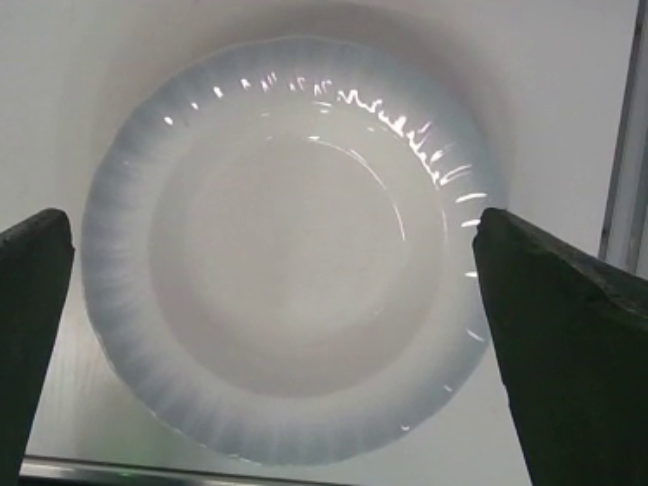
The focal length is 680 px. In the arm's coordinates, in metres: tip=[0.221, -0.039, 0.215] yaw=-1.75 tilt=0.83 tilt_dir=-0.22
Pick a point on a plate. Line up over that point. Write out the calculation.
Plate: pixel (287, 201)
Where the gripper would land: (257, 151)
Gap right in the image ~ 0.016 m
Gap up in the image ~ -0.027 m
Image right, in the arm's axes = (cos(yaw), sin(yaw)) = (cos(-1.75), sin(-1.75)) = (-0.178, -0.984)
Image up, in the arm's axes = (-sin(yaw), cos(yaw)) = (0.984, -0.178)
Move = gap right * image right + gap up * image up = 0.016 * (-0.178, -0.984) + (-0.027) * (0.984, -0.178) = (-0.029, -0.011) m
New position = tip + move = (0.221, -0.039) + (-0.029, -0.011) = (0.192, -0.050) m
Distance to move = sqrt((-0.029)**2 + (-0.011)**2) = 0.031 m
Already lined up (within 0.02 m)? 0.031 >= 0.02, so no
